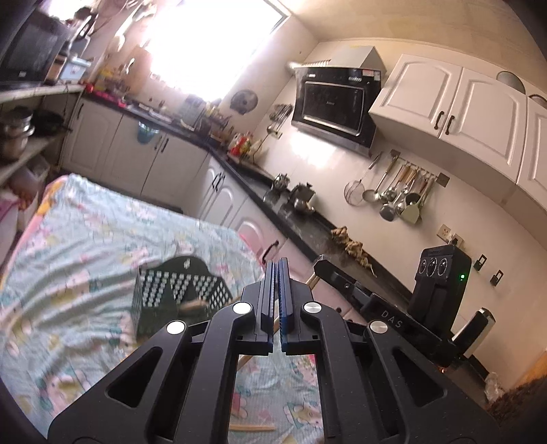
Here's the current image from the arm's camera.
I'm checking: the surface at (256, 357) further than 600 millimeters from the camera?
nope
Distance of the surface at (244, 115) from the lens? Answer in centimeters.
215.3
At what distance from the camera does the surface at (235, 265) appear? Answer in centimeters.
68.5
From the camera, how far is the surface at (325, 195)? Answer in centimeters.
144.7
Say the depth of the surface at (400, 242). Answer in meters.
1.015
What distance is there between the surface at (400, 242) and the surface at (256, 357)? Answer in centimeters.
98.3
